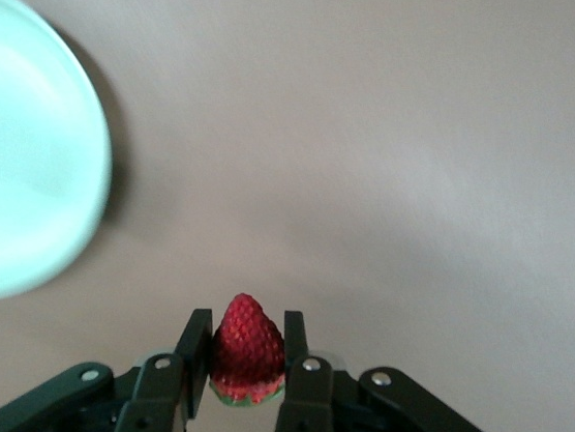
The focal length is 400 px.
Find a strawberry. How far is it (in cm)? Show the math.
Position in the image: (244, 350)
Opposite edges: (247, 294), (247, 404)
Size in pixels = 404 - 294 = 110 px
Physical size: about 3.8 cm
Depth = focal length * physical size / size in pixels = 400 * 3.8 / 110 = 13.8 cm
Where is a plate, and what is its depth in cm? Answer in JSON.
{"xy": [10, 150], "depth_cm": 26.5}
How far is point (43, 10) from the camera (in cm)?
25.4
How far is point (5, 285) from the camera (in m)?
0.260
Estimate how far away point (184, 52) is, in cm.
26.3
